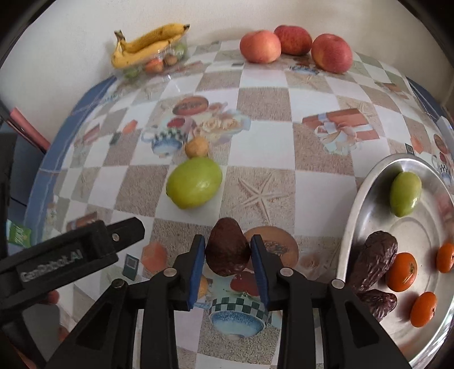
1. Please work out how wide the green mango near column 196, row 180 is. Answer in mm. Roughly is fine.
46
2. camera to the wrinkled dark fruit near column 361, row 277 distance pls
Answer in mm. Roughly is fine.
88
